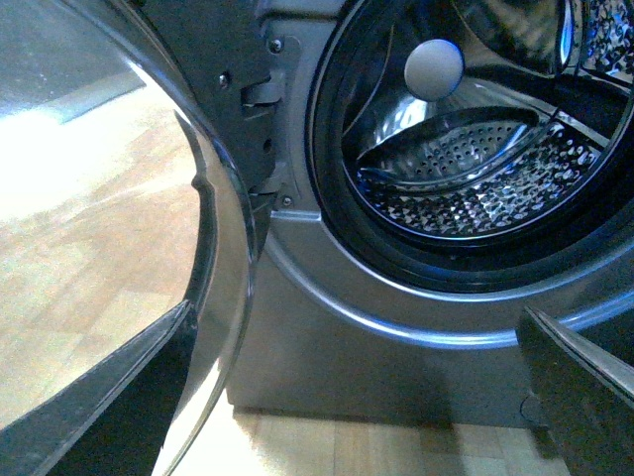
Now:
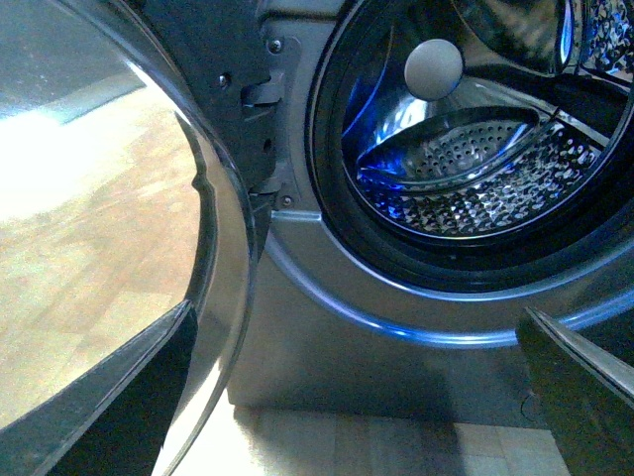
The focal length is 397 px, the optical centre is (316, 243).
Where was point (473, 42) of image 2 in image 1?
[473, 42]
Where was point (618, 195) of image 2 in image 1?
[618, 196]
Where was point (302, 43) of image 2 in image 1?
[302, 42]
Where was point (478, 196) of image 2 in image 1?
[478, 197]
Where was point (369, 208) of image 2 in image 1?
[368, 209]
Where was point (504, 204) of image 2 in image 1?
[504, 205]
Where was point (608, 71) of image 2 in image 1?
[608, 72]
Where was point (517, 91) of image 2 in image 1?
[517, 92]
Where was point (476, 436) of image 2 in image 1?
[476, 437]
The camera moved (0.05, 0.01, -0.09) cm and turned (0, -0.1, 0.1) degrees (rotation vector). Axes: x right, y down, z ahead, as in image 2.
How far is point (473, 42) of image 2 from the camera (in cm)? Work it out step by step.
Match in image 1: (473, 42)
Lens distortion: small
With the camera's turn undone = (473, 42) rotated by (0, 0.1, -0.1) degrees = (473, 42)
Parallax in x = 473 − 473 = 0 px, too small to triangulate
Estimated depth ≈ 70.6 cm
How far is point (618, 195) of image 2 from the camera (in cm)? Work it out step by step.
Match in image 1: (618, 196)
Lens distortion: small
With the camera's turn undone = (618, 196) rotated by (0, 0.1, -0.1) degrees = (619, 195)
Parallax in x = 619 − 618 = 1 px, too small to triangulate
Estimated depth ≈ 42.3 cm
